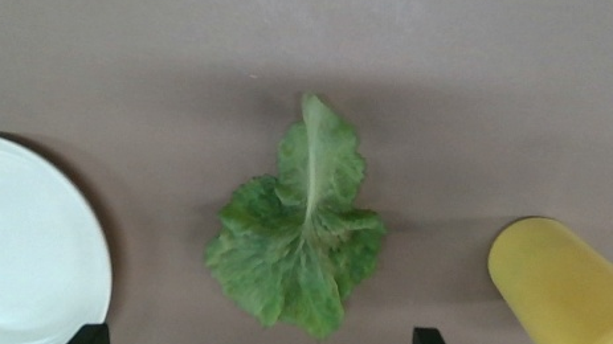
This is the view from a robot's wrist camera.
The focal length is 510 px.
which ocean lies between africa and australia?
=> the indian ocean lies between them.
How far is the point located at (x=588, y=326) laterally from where the fingertips are? [m] No need to be exact.
=> right 0.15
How far apart are the fingertips and the leaf located at (x=299, y=232)? [m] No need to be exact. Digits only.
=> 0.19
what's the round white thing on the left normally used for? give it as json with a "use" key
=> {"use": "holding or serving food"}
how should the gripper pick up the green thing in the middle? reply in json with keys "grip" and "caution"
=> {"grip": "pinch it lightly by the thick pale stem", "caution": "it's thin and tears or bruises easily, so don't squeeze hard"}
how far in front of the tool tip is the point located at (x=588, y=326), along the approach
[m] No need to be exact. Digits only.
=> 0.07
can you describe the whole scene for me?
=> a leafy green that looks like lettuce is lying on a plain brownish surface. there's part of a white plate at the left edge and a smooth yellow rounded object at the lower right. two dark gripper tips just show along the bottom.
